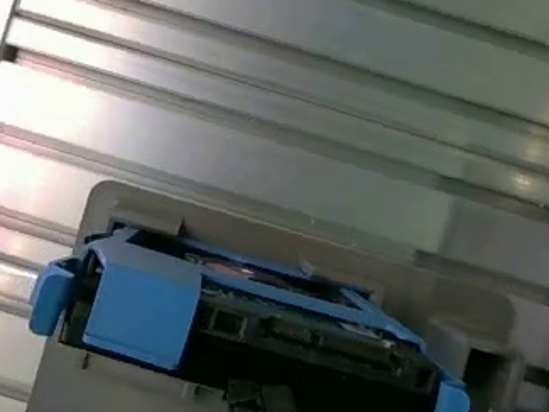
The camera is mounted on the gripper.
Guess how far pixel column 532, row 115 is from the lens. Use a full sentence.
The distance from the camera to pixel column 532, row 115 comes out to 13.6 inches.
Guess how far pixel column 36, row 210 is from the lens. Use a full sentence.
The distance from the camera to pixel column 36, row 210 comes out to 12.8 inches.
Guess how far pixel column 358, row 267 is from the lens. Use a full sentence.
The distance from the camera to pixel column 358, row 267 comes out to 13.2 inches.
Guess how far pixel column 272, row 223 is from the lens. Use a full sentence.
The distance from the camera to pixel column 272, row 223 comes out to 13.3 inches.
Guess how far pixel column 257, row 292 is from the lens. Use a full sentence.
The distance from the camera to pixel column 257, row 292 comes out to 8.3 inches.
Guess how far pixel column 75, row 198 is from the lens. Use a full sentence.
The distance from the camera to pixel column 75, row 198 comes out to 12.8 inches.
